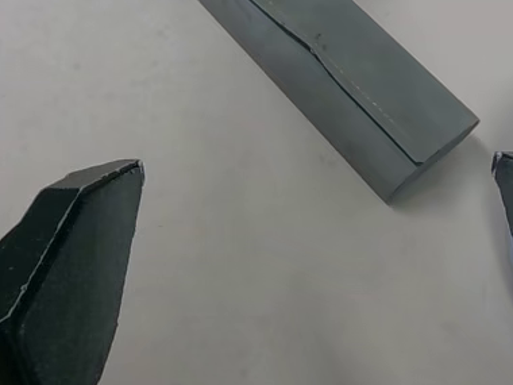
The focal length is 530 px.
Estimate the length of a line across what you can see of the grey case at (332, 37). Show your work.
Actual size ≈ 5.3 cm
Edge pixels: (280, 87), (362, 10)
Apparent size = √((362 - 280)² + (87 - 10)²) = 112 px
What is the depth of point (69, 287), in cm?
7.0
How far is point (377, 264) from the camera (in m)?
0.208
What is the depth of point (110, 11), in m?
0.257
